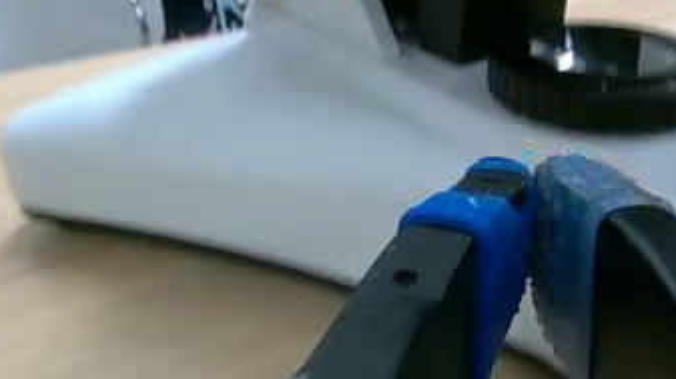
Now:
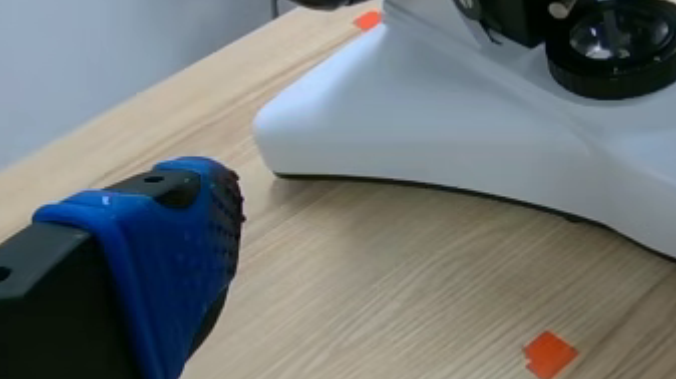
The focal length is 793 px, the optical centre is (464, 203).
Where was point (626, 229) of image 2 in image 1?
hidden
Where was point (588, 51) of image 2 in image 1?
[558, 62]
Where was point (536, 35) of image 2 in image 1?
[474, 48]
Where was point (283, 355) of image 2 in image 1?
out of view
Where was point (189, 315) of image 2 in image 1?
on the gripper
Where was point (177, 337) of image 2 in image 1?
on the gripper
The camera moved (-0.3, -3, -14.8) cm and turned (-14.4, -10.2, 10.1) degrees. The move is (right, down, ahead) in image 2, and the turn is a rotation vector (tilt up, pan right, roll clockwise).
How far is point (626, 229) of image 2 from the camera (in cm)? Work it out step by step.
Same point in image 1: hidden, so can't triangulate
Depth ≈ 35.0 cm
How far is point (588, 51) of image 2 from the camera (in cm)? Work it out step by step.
Same point in image 1: (558, 62)
Lens distortion: small
Corrected for the turn = (558, 62) rotated by (14.4, 10.2, -10.1) degrees = (672, -198)
Shift in y = -198 − 51 = -249 px
Pixels from centre = -198 − 203 = -401 px
Depth = (focal length × move down − pixels from centre × move ahead) ÷ shift = (793 × (-3) − (-401) × (-14.8)) ÷ (-249) = (-2379 − 5934.8) ÷ (-249) = -8313.8 ÷ (-249) = 33.4 cm
